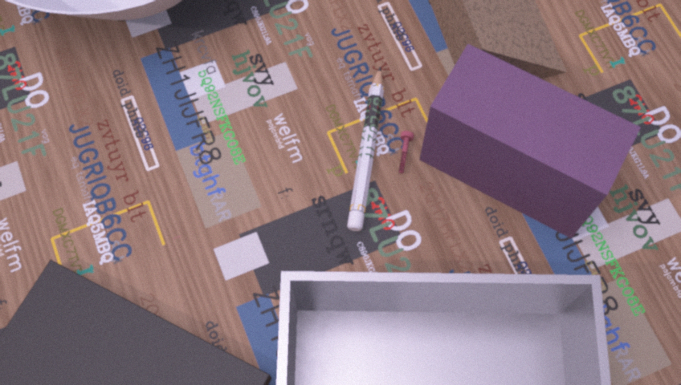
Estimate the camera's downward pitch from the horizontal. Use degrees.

approx. 69°

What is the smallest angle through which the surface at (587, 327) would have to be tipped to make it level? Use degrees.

approx. 90°

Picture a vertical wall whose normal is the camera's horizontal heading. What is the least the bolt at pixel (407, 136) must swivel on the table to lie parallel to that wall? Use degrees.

approx. 80°

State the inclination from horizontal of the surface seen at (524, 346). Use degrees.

approx. 0°

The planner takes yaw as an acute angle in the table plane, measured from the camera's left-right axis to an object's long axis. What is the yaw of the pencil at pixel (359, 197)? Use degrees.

approx. 81°

